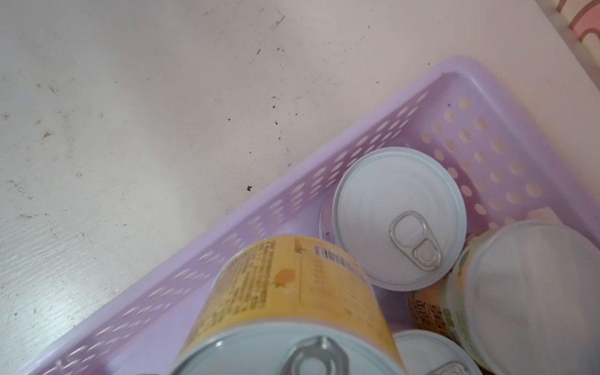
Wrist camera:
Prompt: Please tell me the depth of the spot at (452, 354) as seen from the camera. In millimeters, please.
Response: approx. 168 millimeters

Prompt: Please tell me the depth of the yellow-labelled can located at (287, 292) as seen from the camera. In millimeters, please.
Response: approx. 96 millimeters

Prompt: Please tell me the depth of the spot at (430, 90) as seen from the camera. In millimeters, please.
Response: approx. 199 millimeters

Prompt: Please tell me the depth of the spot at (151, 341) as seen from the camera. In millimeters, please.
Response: approx. 216 millimeters

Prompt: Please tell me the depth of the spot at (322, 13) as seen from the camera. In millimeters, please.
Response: approx. 287 millimeters

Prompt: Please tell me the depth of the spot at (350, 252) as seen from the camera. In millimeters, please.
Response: approx. 179 millimeters

